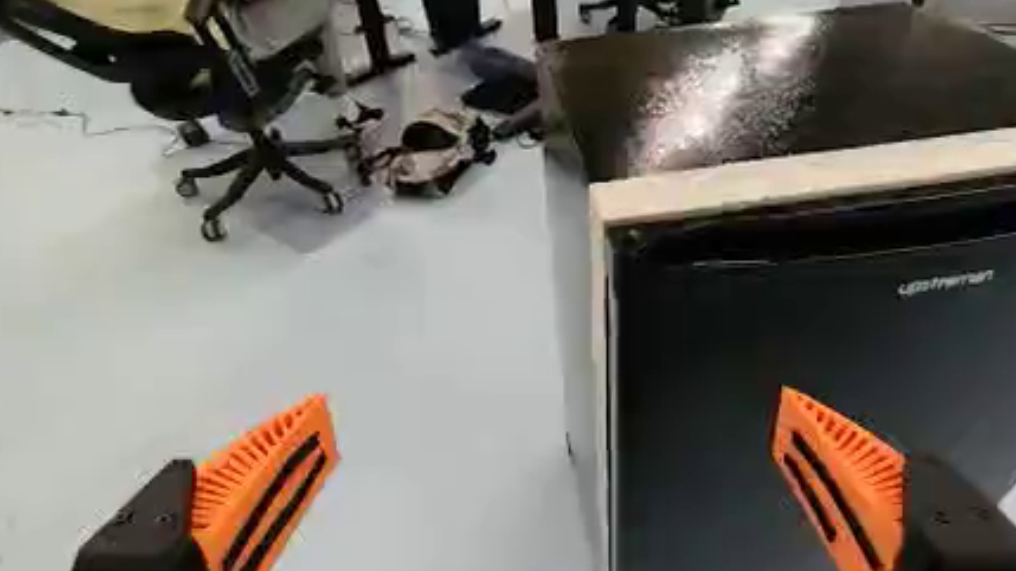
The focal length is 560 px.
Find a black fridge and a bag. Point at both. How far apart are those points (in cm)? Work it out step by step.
Black fridge: pixel (872, 212), depth ≈ 37.2 cm
Bag: pixel (446, 143), depth ≈ 200.7 cm
Gap in the image plane ≈ 75.8 cm
Depth gap = 200.7 - 37.2 = 163.5 cm
Distance = √(gap in the image plane² + depth gap²) = √(75.8² + 163.5²) = 180.2 cm
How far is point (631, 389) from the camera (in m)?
0.435
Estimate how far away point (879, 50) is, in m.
0.564
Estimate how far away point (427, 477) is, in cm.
111.5
